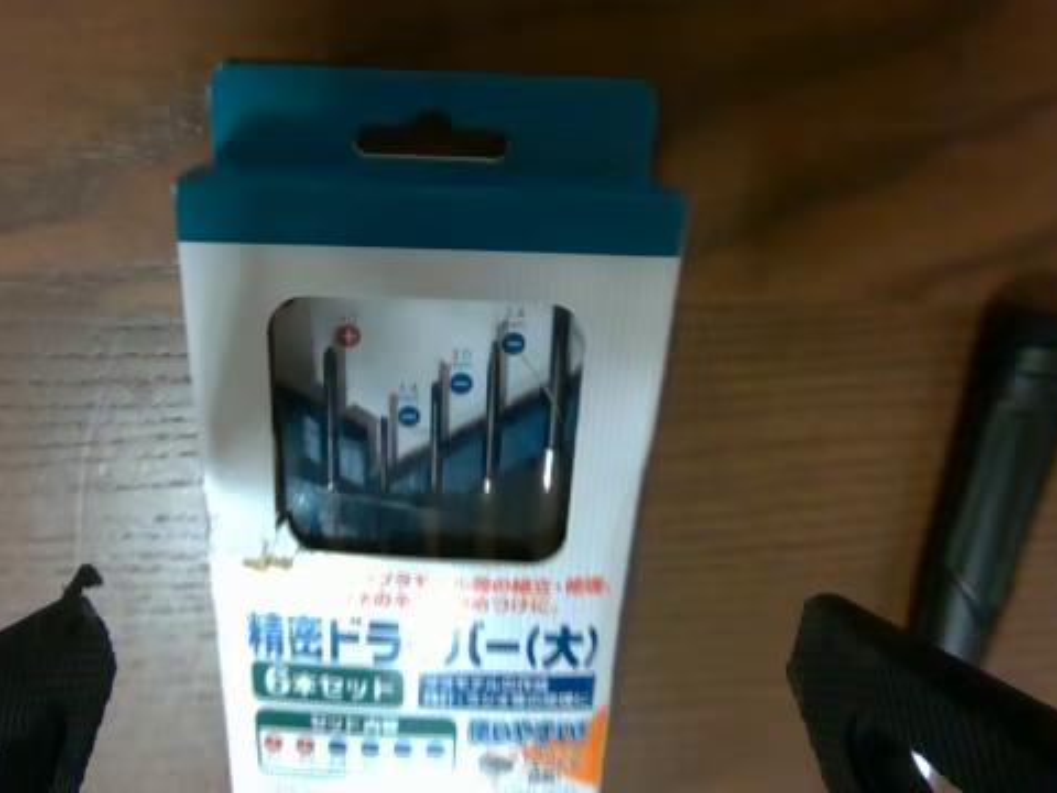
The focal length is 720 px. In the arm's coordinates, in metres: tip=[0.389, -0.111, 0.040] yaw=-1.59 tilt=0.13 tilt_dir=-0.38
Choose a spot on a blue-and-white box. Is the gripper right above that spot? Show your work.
Blue-and-white box: pixel (432, 441)
Where the gripper would land: (436, 539)
Error right in the image ≈ 0.000 m
Error up in the image ≈ 0.017 m
Image right, in the arm's axes = (cos(yaw), sin(yaw)) = (cos(-1.59), sin(-1.59)) = (-0.019, -1.000)
Image up, in the arm's axes = (-sin(yaw), cos(yaw)) = (1.000, -0.019)
Move = error right × image right + error up × image up = 0.000 × (-0.019, -1.000) + 0.017 × (1.000, -0.019) = (0.017, 0.000) m
New position = tip + move = (0.389, -0.111) + (0.017, 0.000) = (0.406, -0.111) m
Length of the move = √(0.017² + 0.000²) = 0.017 m
Lined up (within 0.02 m)? 0.017 < 0.02, so yes
